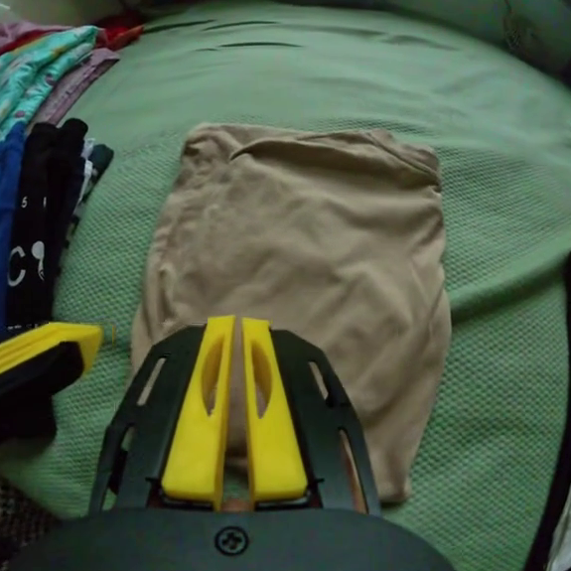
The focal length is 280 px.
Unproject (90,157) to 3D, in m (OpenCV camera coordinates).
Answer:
(-0.269, -0.198, 0.320)

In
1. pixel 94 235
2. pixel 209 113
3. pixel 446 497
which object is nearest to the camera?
pixel 446 497

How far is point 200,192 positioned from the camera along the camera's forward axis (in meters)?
0.289

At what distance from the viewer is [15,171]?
19.7 cm

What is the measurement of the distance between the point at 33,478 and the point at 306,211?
1.463 ft

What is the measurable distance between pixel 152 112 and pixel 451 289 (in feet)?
1.704

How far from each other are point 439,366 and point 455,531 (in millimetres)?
160

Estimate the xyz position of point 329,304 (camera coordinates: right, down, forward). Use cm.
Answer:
(3.7, 1.5, 23.6)

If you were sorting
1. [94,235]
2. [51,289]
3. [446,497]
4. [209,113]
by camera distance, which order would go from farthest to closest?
1. [209,113]
2. [94,235]
3. [51,289]
4. [446,497]

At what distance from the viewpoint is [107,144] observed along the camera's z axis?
0.382 meters

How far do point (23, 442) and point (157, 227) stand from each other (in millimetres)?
316

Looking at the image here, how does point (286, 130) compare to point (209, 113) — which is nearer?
point (286, 130)

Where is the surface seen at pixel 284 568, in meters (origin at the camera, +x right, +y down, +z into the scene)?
(0.002, 0.051, 0.033)

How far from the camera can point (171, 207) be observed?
0.952ft

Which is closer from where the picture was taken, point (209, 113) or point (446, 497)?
point (446, 497)

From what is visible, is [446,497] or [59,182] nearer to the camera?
[446,497]

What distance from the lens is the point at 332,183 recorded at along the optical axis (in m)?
0.283

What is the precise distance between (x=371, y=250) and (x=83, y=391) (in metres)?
0.322

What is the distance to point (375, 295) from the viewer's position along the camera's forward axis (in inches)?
9.39

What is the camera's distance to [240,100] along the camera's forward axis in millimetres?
397

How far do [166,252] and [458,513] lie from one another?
385 mm

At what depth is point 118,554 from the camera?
2.9cm

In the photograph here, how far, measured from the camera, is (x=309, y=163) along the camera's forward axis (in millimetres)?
289
